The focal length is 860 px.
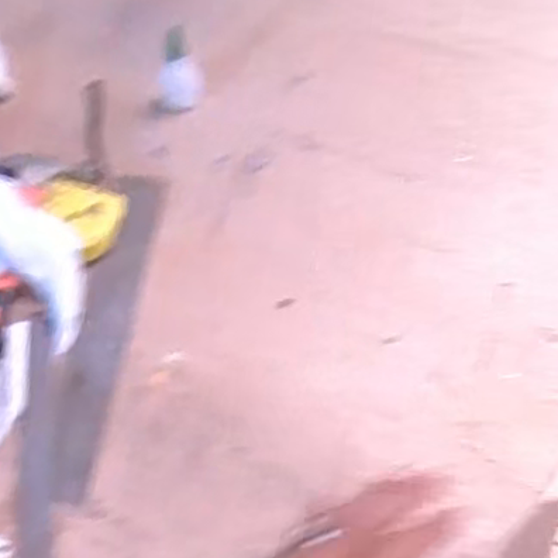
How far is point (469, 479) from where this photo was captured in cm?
62.7

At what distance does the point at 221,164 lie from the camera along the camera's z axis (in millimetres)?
763

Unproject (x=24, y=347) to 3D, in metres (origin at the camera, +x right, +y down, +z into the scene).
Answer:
(-0.199, 0.053, 0.670)

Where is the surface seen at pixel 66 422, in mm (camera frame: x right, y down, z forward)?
(-162, 109, 655)

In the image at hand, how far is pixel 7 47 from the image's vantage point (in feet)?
2.620

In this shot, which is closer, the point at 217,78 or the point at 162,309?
the point at 162,309

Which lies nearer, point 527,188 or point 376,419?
point 376,419

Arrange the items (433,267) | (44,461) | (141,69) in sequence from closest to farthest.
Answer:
1. (44,461)
2. (433,267)
3. (141,69)

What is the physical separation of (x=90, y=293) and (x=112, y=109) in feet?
0.619

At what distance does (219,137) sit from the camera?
776 mm

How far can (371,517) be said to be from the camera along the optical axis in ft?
1.657

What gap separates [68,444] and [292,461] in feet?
0.558

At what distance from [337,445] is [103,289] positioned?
0.229m

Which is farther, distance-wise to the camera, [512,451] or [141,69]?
[141,69]

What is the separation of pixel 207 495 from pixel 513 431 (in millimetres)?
232

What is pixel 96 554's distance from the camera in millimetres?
620

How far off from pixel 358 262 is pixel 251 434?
17.2 centimetres

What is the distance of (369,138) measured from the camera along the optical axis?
784 millimetres

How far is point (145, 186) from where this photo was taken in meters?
0.749

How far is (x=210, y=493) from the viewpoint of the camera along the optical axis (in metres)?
0.630

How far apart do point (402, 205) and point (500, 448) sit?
23.1 cm

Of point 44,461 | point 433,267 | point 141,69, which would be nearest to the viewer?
point 44,461

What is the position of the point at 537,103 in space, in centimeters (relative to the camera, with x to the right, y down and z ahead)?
(23.4, -15.9, 79.1)
